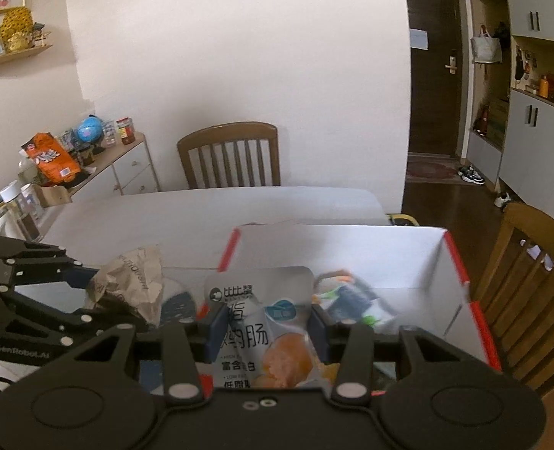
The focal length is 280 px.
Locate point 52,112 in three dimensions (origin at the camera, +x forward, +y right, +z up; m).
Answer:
(0.989, -1.083, 0.579)

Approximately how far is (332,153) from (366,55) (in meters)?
0.488

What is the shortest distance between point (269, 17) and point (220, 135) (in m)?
0.578

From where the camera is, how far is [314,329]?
11.7cm

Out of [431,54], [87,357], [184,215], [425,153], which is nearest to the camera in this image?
[87,357]

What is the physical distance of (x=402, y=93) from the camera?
1075mm

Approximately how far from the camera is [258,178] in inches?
53.51

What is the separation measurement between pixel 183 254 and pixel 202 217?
125 mm

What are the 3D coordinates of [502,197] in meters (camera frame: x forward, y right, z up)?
(1.816, 1.885, 0.261)

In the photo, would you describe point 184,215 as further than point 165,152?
No

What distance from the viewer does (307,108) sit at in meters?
1.179

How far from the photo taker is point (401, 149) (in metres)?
1.225

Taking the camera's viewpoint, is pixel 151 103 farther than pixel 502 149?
No

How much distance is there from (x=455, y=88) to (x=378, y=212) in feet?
8.904

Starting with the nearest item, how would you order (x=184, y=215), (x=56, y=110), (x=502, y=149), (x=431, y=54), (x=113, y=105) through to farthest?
(x=184, y=215)
(x=56, y=110)
(x=113, y=105)
(x=502, y=149)
(x=431, y=54)

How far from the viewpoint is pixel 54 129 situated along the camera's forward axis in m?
1.022

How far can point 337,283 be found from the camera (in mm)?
342

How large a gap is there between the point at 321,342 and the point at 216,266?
0.395 metres

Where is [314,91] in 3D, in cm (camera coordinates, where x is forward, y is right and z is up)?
(113.2, 16.5, 58.2)

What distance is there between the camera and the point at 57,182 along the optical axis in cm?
82.8

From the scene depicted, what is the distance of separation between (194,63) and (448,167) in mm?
2487

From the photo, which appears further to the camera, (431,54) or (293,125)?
(431,54)

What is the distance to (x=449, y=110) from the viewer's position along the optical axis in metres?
2.379
